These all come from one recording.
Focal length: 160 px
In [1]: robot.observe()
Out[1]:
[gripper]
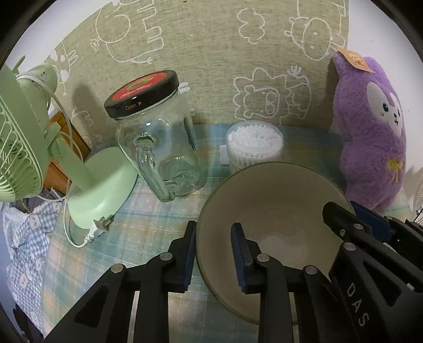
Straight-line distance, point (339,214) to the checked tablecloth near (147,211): 20.9 cm.
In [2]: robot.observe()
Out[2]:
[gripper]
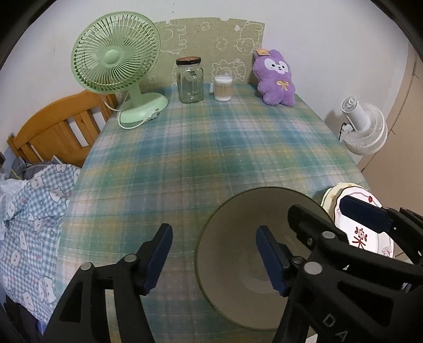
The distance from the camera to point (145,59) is 25.6 cm.
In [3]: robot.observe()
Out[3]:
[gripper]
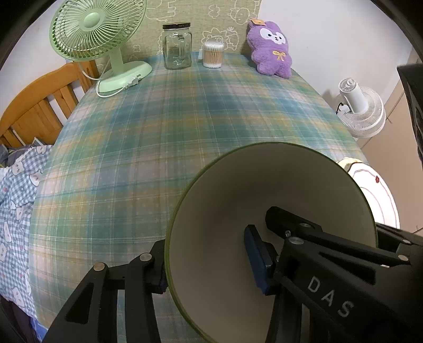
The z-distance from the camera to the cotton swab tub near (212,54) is 33.0 cm.
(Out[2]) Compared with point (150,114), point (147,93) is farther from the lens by 8.0 cm.
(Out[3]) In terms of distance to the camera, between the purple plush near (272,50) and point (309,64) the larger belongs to point (309,64).
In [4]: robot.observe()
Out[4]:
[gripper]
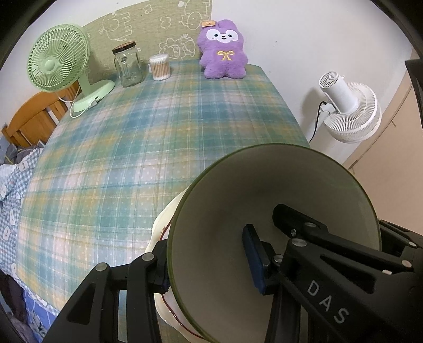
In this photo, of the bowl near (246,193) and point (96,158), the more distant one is point (96,158).
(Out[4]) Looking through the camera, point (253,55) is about 43.2 cm away.
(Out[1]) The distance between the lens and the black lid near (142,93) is 9.6 cm.
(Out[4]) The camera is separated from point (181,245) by 7.8 cm.
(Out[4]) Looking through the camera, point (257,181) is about 11.2 cm away.
